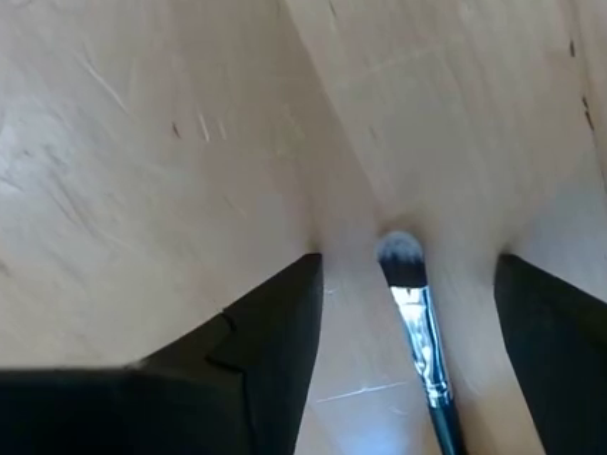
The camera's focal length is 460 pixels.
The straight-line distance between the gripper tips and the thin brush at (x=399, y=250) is 8 mm.
